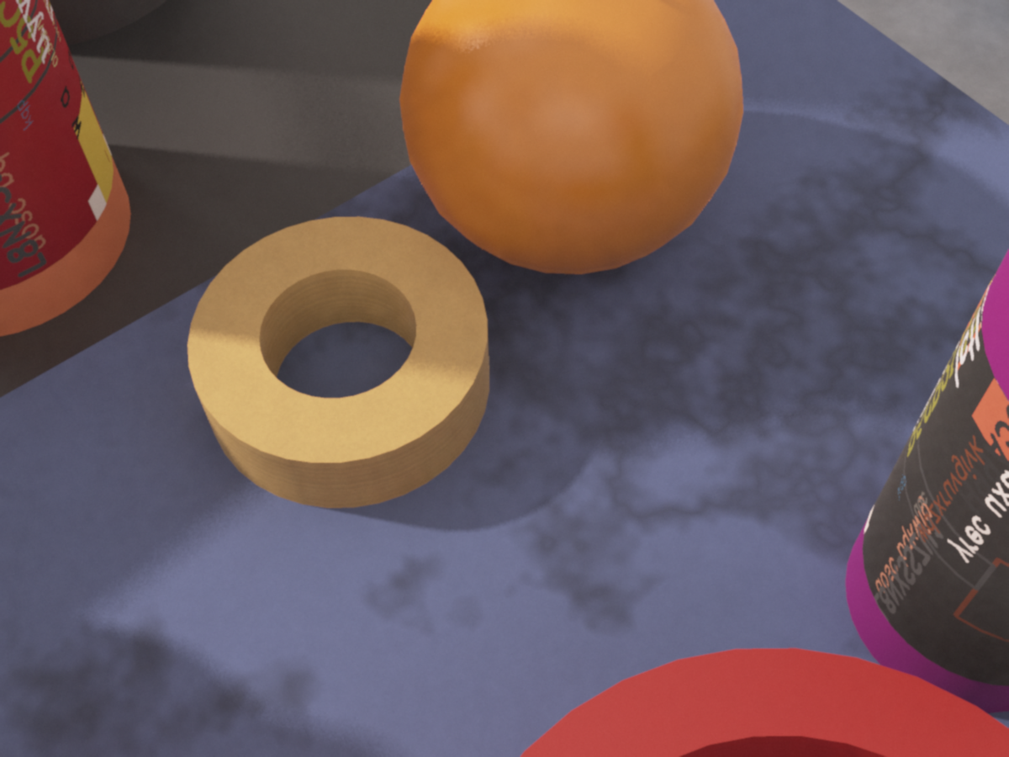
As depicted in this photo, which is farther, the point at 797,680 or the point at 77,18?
the point at 77,18

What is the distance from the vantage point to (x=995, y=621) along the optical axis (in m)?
0.195

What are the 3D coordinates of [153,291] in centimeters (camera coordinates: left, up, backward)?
(8.0, 2.0, -28.2)

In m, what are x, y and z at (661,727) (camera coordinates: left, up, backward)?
(-0.023, -0.050, -0.177)

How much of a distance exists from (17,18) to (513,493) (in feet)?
0.430

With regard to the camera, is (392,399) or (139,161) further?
(139,161)

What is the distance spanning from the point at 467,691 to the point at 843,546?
8.0cm

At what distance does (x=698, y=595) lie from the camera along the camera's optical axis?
0.786 feet

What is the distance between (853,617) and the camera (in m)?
0.235

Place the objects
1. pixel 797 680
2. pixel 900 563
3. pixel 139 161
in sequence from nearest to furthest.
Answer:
pixel 797 680 < pixel 900 563 < pixel 139 161

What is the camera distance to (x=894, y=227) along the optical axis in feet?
0.946

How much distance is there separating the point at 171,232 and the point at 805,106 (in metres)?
0.159

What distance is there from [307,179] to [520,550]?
0.111 meters

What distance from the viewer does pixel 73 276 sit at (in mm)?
274

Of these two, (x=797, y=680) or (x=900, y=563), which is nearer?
(x=797, y=680)

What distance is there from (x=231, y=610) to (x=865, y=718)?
0.122m

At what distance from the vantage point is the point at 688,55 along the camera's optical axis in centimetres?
23.6

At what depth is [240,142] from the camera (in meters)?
0.306

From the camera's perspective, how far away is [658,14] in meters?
0.235

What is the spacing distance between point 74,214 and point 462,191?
0.086 m

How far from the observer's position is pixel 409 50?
255 mm

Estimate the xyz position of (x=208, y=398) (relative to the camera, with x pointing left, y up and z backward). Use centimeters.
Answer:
(5.8, -0.4, -24.3)

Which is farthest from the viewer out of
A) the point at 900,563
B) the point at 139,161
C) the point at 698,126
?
the point at 139,161
